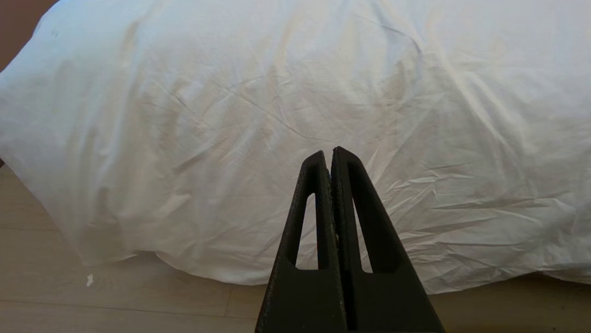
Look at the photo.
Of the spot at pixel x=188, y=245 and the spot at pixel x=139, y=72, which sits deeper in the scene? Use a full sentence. Ranking the spot at pixel x=188, y=245 and the spot at pixel x=139, y=72 by depth, the farther comes out as the spot at pixel x=188, y=245.
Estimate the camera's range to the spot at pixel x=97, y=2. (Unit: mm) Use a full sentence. The distance between the camera and the spot at pixel x=97, y=2 comes out to 500 millimeters.
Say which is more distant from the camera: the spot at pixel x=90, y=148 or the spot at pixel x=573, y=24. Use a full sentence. Comparing the spot at pixel x=90, y=148 with the spot at pixel x=573, y=24, the object at greater depth is the spot at pixel x=90, y=148.
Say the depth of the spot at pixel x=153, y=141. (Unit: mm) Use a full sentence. The distance between the lens and the spot at pixel x=153, y=141 is 479 millimeters.
